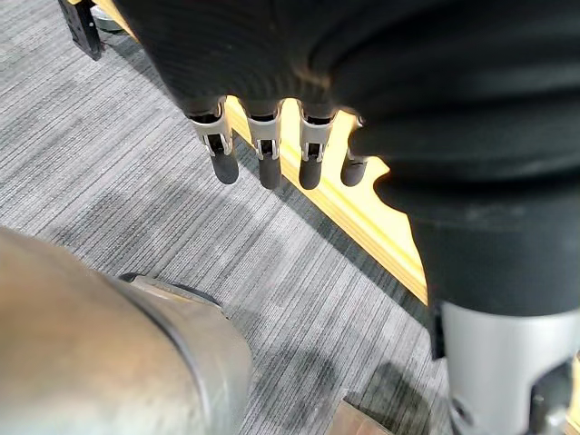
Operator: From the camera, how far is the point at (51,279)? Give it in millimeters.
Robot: 100
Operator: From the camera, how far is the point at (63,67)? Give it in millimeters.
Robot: 500
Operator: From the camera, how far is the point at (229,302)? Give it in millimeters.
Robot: 511
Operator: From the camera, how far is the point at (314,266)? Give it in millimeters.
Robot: 586
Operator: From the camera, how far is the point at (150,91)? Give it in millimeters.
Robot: 542
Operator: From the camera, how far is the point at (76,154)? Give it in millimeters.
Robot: 478
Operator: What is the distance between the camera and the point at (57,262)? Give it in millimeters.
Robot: 111
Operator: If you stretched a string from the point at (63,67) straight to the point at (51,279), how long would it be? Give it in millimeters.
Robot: 581
